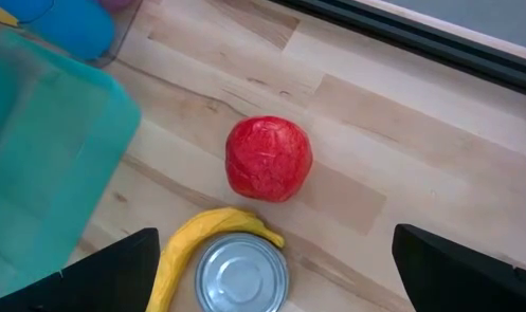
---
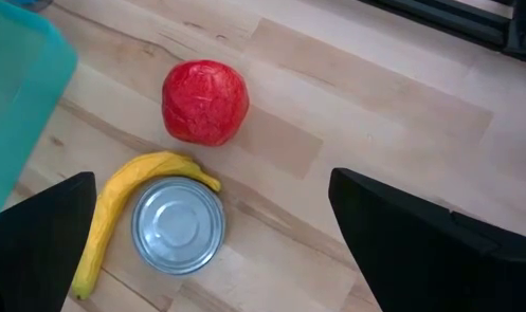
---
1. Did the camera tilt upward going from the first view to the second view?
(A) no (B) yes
A
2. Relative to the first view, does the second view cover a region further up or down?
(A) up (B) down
B
